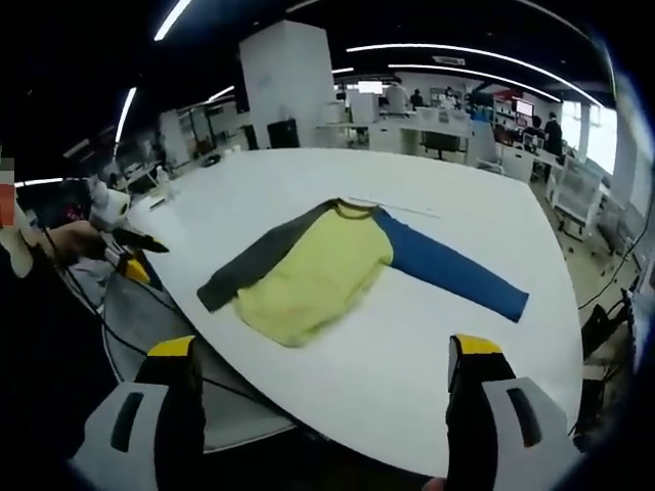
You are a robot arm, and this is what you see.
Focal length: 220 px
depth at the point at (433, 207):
59.6 centimeters
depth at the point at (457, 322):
29.8 centimeters
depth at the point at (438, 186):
70.6 centimeters
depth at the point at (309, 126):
284.4 centimeters
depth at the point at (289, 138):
270.7 centimeters
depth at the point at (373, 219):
56.3 centimeters
